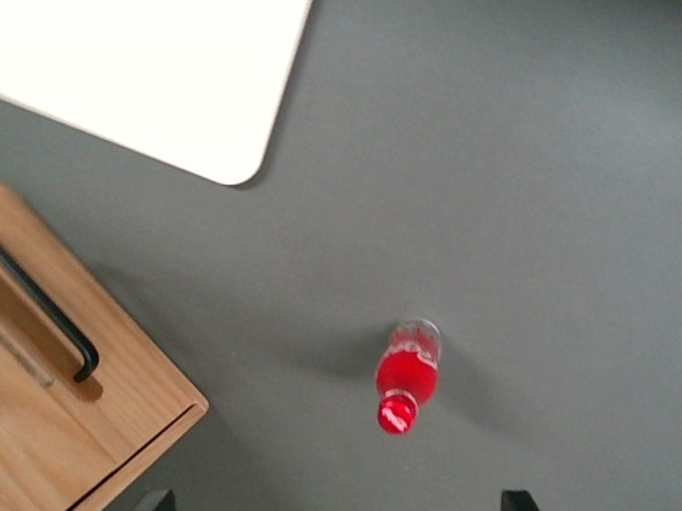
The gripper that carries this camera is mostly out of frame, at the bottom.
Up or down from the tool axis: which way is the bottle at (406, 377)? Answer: Down.
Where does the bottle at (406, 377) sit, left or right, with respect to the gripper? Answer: Right.
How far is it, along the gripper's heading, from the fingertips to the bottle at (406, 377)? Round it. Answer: 29 centimeters.
